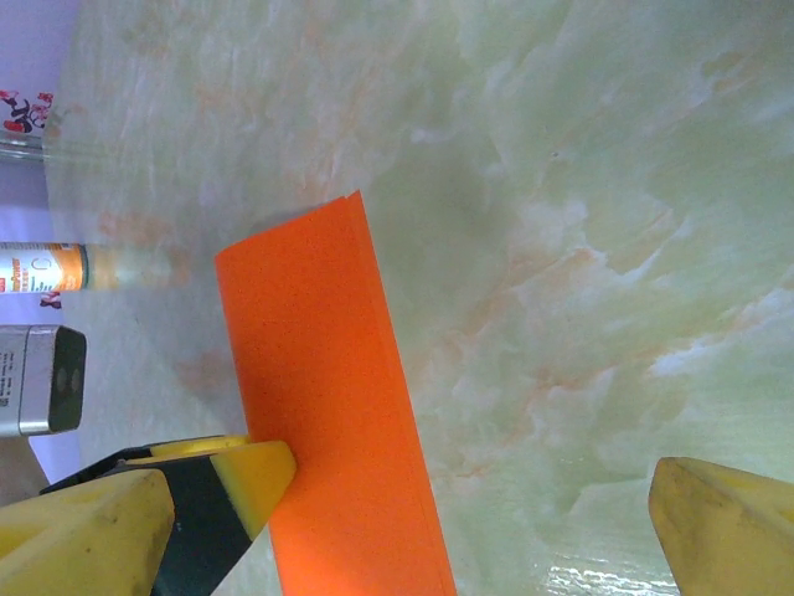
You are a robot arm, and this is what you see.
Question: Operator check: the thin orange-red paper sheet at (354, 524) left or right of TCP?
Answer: left

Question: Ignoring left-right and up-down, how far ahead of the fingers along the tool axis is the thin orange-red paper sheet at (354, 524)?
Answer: 0.074 m

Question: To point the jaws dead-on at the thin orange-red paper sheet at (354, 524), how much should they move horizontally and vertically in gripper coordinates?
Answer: left 0.021 m / down 0.098 m

